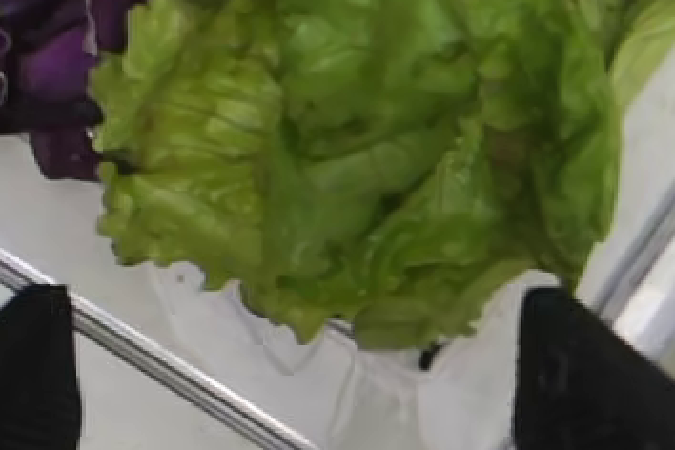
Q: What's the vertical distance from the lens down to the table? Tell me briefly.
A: The camera is at 203 millimetres.
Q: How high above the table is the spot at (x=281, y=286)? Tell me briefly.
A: Its height is 33 millimetres.
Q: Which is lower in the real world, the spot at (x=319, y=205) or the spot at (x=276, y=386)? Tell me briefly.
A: The spot at (x=276, y=386) is lower.
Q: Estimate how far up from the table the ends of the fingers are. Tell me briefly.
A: I'd estimate 88 millimetres.
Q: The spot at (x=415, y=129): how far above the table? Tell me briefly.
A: It's 34 millimetres up.
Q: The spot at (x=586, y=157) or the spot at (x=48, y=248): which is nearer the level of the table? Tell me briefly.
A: The spot at (x=48, y=248) is lower.
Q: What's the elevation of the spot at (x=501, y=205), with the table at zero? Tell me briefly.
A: It's 27 millimetres up.
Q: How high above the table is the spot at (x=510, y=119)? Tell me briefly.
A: Its height is 16 millimetres.
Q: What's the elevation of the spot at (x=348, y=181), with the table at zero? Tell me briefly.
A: It's 34 millimetres up.
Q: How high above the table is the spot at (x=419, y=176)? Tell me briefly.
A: Its height is 27 millimetres.
